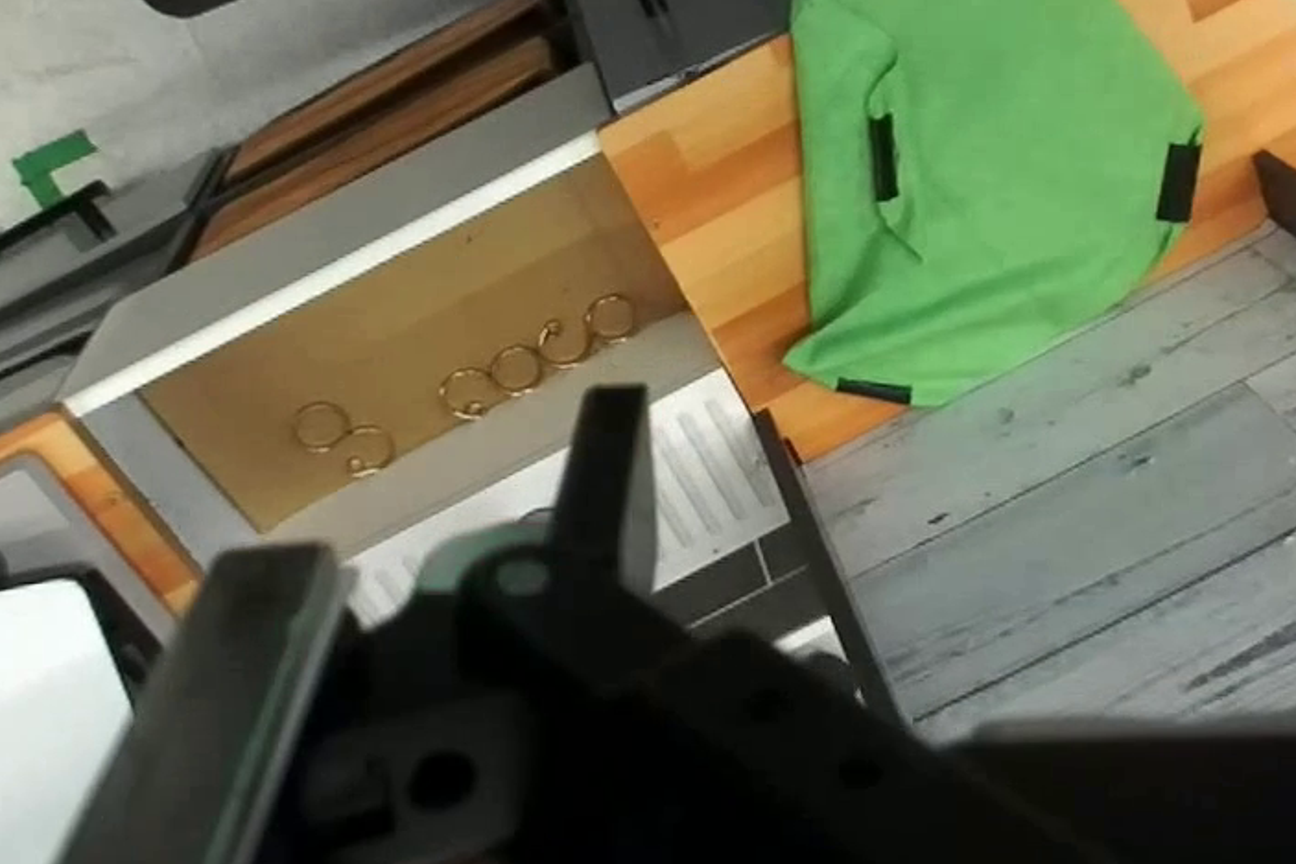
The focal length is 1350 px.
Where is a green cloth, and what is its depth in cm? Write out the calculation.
Position in the image: (968, 37)
Edges: (802, 148), (1167, 154)
Size in pixels = √((1167 − 802)² + (154 − 148)²) = 365 px
Actual size ≈ 21.4 cm
Distance from the camera = focal length × actual size / size in pixels = 1350 × 21.4 / 365 = 79.2 cm
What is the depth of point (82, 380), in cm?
76.3
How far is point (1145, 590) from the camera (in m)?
0.63
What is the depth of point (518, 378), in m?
0.88
